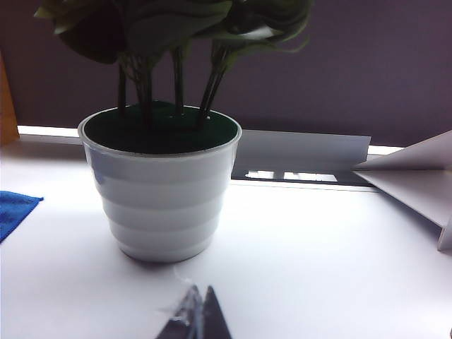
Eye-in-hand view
Compared with the fingertips, the white ribbed pot at (166, 191) sits off to the side by 5.1 centimetres to the left.
Ignoring sideways offset, the white ribbed pot at (166, 191) is ahead of the fingertips along the approach axis by 17.7 centimetres.
Seen from the wrist camera, the blue cloth at (14, 212) is offset from the fingertips by 26.4 centimetres to the left.
The along-axis distance from the fingertips to the blue cloth at (14, 212) works out to 25.8 centimetres.
